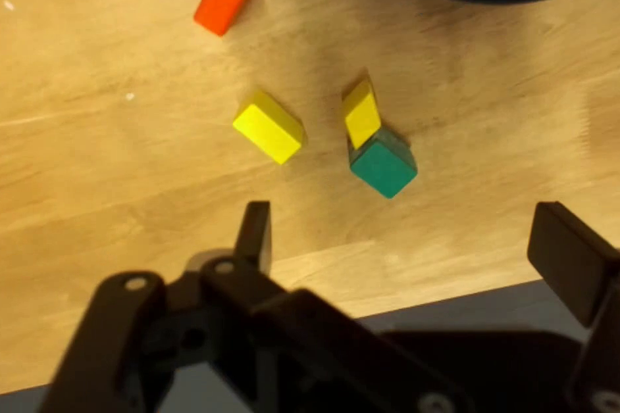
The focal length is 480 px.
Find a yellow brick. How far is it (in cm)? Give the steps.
Location: (269, 127)
Opposite edges: (243, 104), (299, 150)
Size in the image = √((299 − 243)² + (150 − 104)²) = 72 px
Real size ≈ 3.9 cm
Distance = focal length × real size ÷ size in the image = 480 × 3.9 ÷ 72 = 26.0 cm
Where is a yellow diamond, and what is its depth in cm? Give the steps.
Location: (361, 113)
Opposite edges: (343, 117), (377, 108)
Size in the image = √((377 − 343)² + (117 − 108)²) = 35 px
Real size ≈ 1.9 cm
Distance = focal length × real size ÷ size in the image = 480 × 1.9 ÷ 35 = 26.1 cm
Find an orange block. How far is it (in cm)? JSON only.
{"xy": [225, 0], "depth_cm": 22.7}
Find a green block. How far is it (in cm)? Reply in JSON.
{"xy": [385, 167], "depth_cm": 26.9}
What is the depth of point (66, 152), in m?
0.306
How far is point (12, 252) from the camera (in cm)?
34.7
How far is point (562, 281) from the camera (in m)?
0.141
